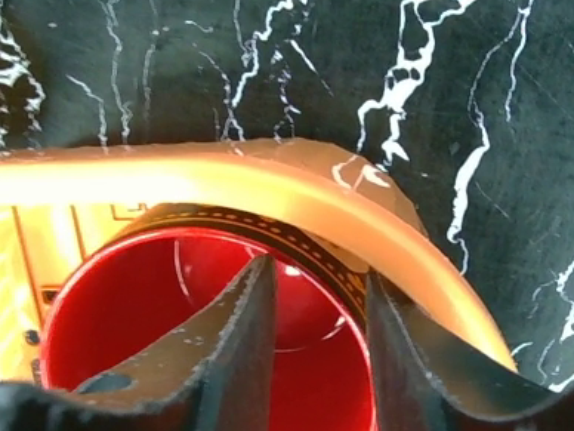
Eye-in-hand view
Is the red mug near [127, 289] hovering to the left of the claw? Yes or no?
yes

So if the arm pushes the gripper 4.9 centimeters forward, do the fingertips end up past the red mug near [127, 289] or not? Yes or no?
yes

